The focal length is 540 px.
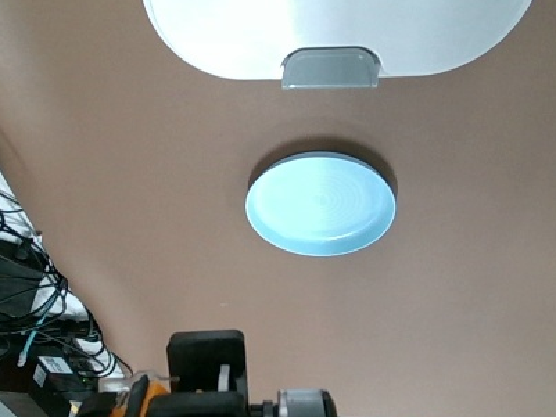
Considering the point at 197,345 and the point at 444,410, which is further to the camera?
the point at 444,410

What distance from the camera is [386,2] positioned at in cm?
33.5

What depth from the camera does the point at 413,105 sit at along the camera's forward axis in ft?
1.900

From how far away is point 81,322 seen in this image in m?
1.016

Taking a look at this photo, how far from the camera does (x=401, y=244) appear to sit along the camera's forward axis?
750mm

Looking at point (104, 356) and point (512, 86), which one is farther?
point (104, 356)

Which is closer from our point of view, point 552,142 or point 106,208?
point 552,142

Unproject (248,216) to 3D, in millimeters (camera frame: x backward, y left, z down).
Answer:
(-700, 39, 12)

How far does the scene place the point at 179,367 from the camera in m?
0.159

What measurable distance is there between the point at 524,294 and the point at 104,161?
637mm

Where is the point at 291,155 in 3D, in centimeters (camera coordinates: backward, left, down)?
(-64.0, -1.5, -6.1)

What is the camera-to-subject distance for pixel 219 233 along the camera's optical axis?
2.501ft

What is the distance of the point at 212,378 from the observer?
0.518ft

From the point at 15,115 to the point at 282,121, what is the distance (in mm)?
312

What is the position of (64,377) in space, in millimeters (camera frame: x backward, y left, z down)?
(-1136, 475, 375)

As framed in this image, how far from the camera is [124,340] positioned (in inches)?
40.92

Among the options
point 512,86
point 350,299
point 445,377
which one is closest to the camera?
point 512,86

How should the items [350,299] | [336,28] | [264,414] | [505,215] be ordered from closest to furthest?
1. [264,414]
2. [336,28]
3. [505,215]
4. [350,299]

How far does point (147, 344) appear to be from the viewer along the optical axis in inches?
41.00

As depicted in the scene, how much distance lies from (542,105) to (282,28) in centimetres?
34.5

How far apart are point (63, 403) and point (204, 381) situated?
1225mm

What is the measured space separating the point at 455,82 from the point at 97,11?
0.356 metres

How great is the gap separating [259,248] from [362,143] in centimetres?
24.0
